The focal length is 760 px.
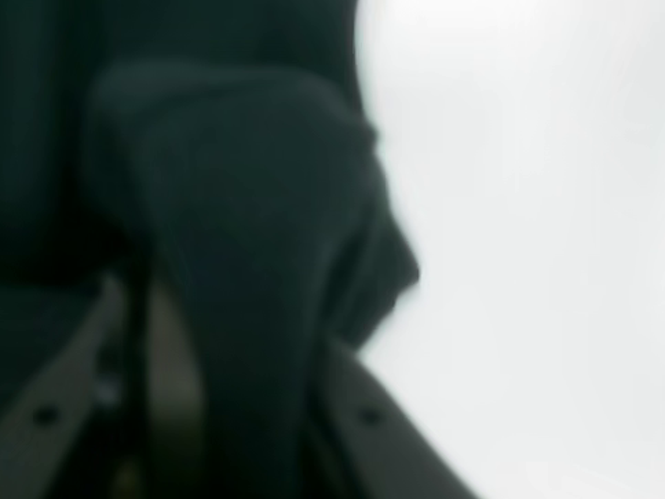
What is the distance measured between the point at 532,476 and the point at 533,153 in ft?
0.32

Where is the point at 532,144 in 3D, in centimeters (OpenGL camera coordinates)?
(5.9, 3.1, -25.0)

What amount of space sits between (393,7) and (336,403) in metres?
0.21

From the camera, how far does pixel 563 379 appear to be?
23.1 cm

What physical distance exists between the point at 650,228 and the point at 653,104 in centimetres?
3.8

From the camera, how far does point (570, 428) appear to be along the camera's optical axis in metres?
0.23

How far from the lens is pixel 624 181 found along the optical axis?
0.792 feet

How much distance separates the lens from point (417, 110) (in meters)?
0.26

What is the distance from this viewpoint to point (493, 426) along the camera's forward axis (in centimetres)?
23.1

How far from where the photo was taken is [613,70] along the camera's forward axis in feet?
0.82

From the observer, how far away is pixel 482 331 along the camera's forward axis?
0.785 ft

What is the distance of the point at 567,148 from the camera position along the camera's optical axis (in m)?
0.25

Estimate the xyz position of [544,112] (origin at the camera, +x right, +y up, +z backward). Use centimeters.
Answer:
(6.3, 4.1, -25.1)

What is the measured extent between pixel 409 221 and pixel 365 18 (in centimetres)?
7.1

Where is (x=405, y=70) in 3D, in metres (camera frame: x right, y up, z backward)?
(0.022, 0.057, -0.263)

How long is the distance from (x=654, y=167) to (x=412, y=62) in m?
0.08

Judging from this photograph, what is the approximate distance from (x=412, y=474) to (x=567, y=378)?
0.552 feet

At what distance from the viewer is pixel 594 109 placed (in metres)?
0.25
